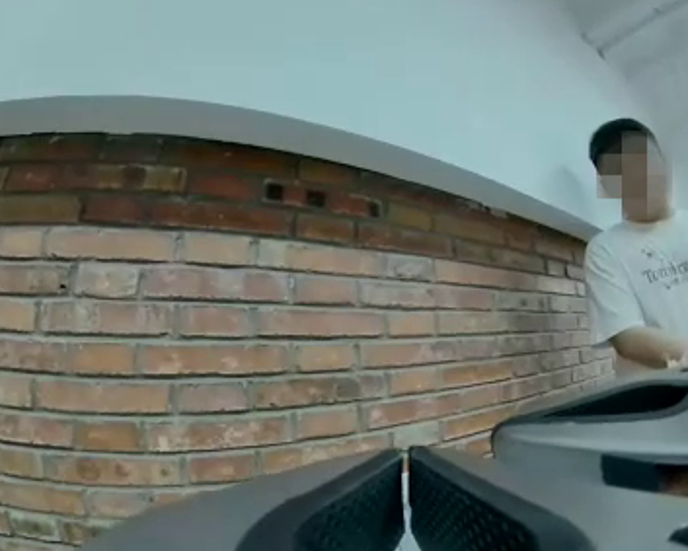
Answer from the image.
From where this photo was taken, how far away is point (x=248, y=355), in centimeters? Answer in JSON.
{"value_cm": 45.8}
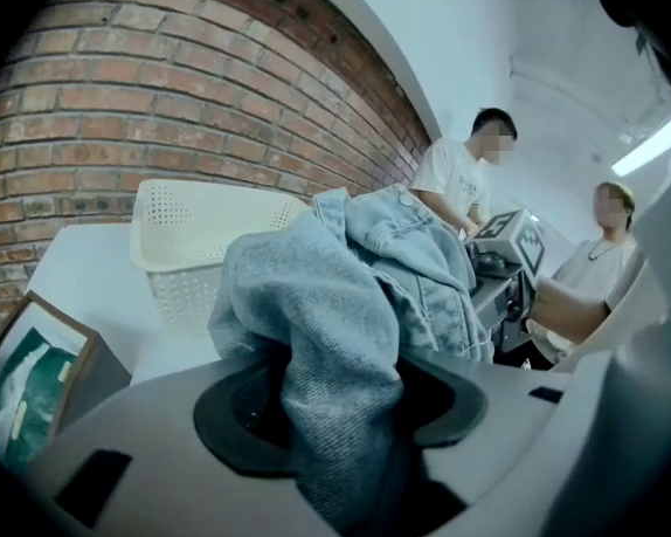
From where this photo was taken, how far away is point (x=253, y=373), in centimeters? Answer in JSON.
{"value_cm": 7.1}
